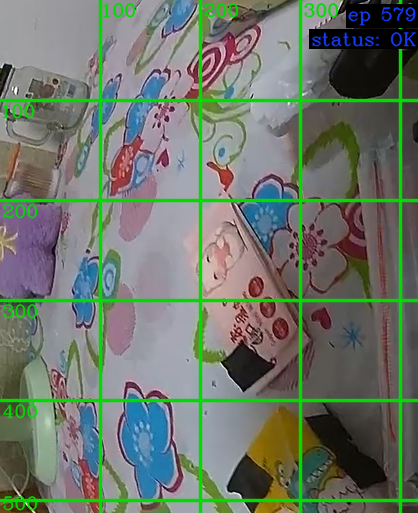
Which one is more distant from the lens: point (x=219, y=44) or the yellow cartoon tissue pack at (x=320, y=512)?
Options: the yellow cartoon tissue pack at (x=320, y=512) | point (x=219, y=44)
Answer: point (x=219, y=44)
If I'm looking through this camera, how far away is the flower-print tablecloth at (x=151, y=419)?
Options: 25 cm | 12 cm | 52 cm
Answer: 25 cm
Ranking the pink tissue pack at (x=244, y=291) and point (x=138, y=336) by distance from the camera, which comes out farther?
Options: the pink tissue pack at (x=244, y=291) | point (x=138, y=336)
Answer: point (x=138, y=336)
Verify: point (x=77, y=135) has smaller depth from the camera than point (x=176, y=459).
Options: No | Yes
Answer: No
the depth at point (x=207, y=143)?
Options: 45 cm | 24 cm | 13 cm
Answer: 24 cm
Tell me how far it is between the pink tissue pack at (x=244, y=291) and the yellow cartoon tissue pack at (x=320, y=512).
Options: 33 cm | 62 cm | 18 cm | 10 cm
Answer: 10 cm
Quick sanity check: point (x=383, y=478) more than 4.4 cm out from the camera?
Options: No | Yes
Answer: Yes
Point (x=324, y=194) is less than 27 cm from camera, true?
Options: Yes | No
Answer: Yes
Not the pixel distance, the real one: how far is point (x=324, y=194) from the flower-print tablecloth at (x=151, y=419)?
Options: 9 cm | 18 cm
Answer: 18 cm
